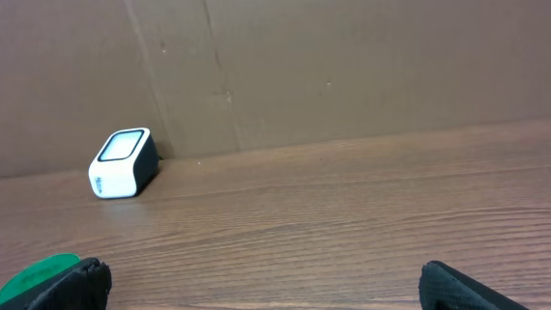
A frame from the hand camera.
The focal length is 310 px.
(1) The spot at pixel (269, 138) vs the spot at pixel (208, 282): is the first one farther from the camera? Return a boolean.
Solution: true
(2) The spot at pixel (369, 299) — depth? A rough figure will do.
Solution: 288 millimetres
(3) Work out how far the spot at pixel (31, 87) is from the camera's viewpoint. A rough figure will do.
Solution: 663 millimetres
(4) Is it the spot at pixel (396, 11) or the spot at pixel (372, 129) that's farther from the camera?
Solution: the spot at pixel (372, 129)
